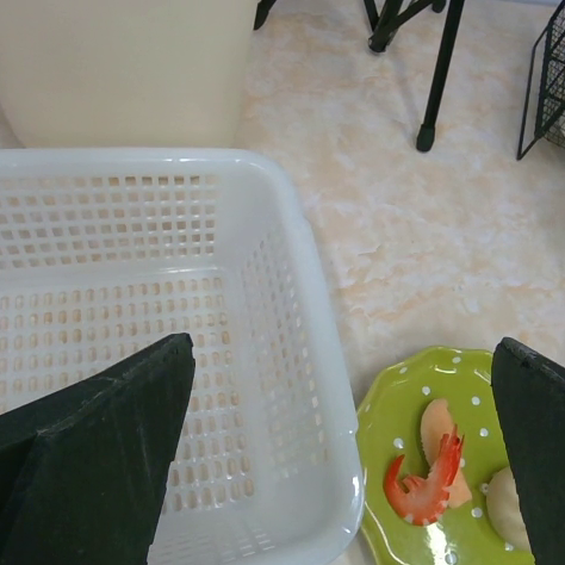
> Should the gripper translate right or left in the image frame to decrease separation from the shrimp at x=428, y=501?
Right
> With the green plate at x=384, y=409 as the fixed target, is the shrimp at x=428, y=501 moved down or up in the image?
Up
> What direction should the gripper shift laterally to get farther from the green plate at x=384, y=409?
Left
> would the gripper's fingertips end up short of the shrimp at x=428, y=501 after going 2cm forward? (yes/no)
Yes
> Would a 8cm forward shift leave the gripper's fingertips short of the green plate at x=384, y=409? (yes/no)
Yes
